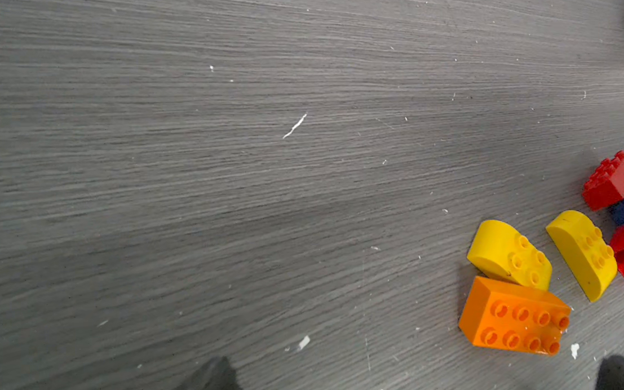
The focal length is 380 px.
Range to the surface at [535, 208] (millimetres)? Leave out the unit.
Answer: 274
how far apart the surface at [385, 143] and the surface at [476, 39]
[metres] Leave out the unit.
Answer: 0.174
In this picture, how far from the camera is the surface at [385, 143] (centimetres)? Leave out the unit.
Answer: 25.6
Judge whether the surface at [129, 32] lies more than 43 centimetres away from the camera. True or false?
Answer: false
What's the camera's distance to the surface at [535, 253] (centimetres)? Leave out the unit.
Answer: 22.9
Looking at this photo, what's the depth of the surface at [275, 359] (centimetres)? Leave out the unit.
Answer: 19.2
